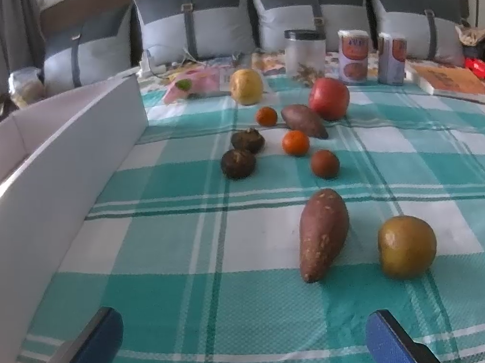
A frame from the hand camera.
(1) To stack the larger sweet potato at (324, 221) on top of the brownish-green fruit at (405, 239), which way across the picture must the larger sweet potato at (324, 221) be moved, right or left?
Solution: Right
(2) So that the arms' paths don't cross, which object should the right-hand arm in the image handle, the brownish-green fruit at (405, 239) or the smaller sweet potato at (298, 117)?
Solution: The brownish-green fruit
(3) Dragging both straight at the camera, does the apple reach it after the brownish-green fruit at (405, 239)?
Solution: Yes
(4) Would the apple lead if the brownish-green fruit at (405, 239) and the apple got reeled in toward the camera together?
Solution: No
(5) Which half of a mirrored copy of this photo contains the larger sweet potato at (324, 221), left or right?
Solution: Left
